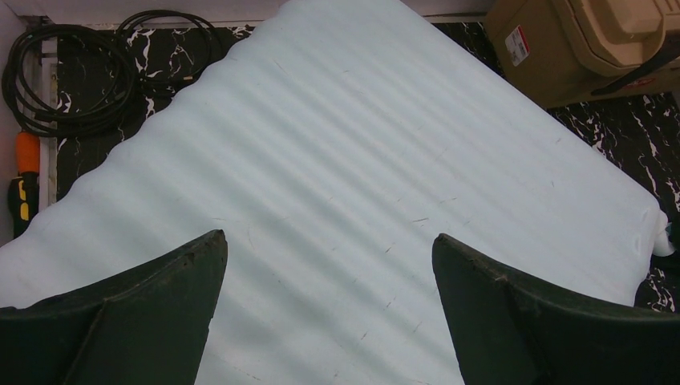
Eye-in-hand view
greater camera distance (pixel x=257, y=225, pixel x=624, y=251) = Pixel x=624, y=251
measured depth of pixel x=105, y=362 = 7.1 cm
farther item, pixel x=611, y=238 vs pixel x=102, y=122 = Pixel x=102, y=122
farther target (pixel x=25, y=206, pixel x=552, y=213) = Pixel x=25, y=206
